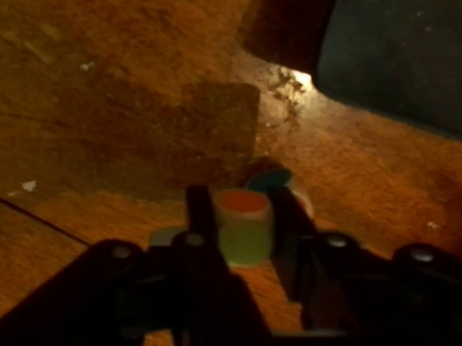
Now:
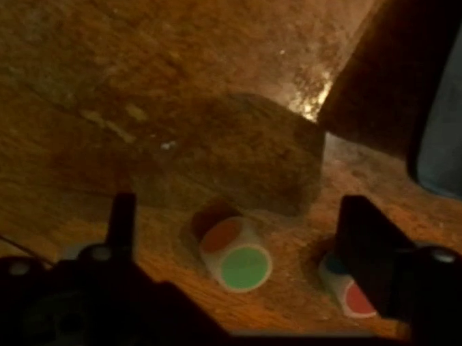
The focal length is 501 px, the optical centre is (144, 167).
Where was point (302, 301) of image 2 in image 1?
hidden
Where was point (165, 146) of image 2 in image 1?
[84, 67]
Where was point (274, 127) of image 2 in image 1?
[193, 47]
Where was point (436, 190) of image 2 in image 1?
[343, 100]
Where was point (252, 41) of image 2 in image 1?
out of view
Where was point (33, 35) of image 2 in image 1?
out of view
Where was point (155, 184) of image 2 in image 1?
[76, 106]
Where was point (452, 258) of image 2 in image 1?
on the gripper
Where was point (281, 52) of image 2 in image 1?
out of view
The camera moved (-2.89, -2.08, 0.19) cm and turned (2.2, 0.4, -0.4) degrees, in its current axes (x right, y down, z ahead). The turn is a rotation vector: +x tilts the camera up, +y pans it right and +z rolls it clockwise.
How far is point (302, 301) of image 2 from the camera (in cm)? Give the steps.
Same point in image 1: hidden, so can't triangulate
Depth by eye ~ 19.7 cm
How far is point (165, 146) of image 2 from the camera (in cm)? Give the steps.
Same point in image 1: (84, 67)
Lens distortion: small
With the camera's turn undone = (84, 67) rotated by (-2.2, -0.4, 0.4) degrees = (82, 86)
Shift in x = 82 - 165 = -83 px
Pixels from centre = 82 - 144 = -62 px
Depth = (focal length * move right - pixels from centre * move ahead) / shift = (501 * (-2.89) - (-62) * 0.19) / (-83) = (-1447.89 - (-11.78)) / (-83) = -1436.11 / (-83) = 17.3 cm
